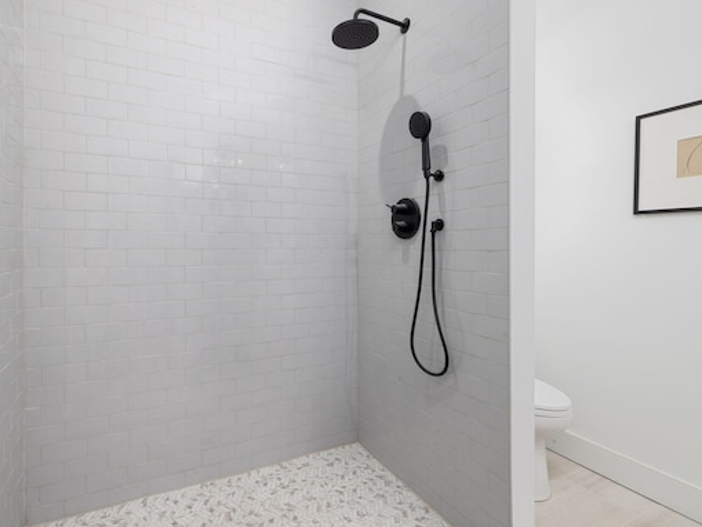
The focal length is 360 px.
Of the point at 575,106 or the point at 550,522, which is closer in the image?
the point at 550,522

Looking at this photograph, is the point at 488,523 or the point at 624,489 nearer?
the point at 488,523

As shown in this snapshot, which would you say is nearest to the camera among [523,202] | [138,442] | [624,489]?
[523,202]

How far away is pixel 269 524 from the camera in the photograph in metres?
1.60

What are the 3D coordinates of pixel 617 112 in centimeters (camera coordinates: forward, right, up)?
(219, 147, 85)

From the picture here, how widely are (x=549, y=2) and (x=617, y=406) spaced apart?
99.4 inches

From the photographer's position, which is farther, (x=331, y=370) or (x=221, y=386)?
(x=331, y=370)

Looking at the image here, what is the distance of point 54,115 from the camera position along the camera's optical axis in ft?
4.87

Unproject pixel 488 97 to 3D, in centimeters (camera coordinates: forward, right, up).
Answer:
(146, 52, 64)

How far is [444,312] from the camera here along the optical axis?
1.68 meters

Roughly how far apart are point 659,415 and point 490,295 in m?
1.33

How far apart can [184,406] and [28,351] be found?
735 millimetres

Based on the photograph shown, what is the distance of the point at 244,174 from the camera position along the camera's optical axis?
6.28ft

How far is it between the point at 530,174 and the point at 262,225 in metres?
1.28

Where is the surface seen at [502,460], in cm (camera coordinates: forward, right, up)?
(145, 57, -75)

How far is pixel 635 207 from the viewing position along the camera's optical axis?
2125 mm

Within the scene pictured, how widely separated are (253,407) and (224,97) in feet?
5.52

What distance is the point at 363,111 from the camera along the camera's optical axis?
2219mm

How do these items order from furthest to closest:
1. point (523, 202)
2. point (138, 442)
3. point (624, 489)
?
1. point (624, 489)
2. point (138, 442)
3. point (523, 202)

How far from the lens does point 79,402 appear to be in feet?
5.14

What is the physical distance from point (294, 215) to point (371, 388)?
1.12 m

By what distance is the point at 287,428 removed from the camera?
209cm

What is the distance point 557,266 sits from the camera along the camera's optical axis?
8.22 ft
